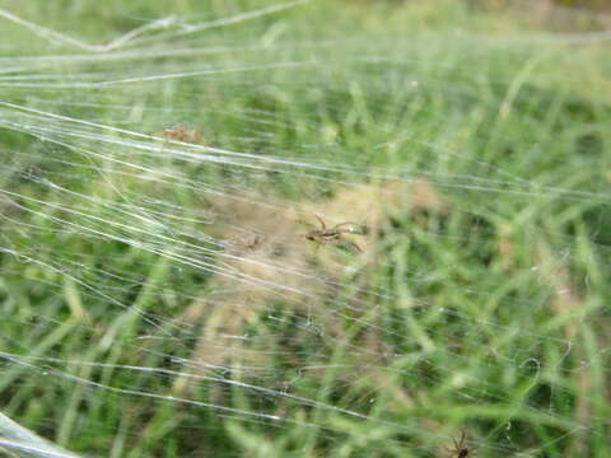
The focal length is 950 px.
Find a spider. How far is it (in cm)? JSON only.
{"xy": [332, 234], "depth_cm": 29.4}
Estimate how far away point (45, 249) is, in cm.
27.9
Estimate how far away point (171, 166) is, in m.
0.298
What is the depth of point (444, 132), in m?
0.370
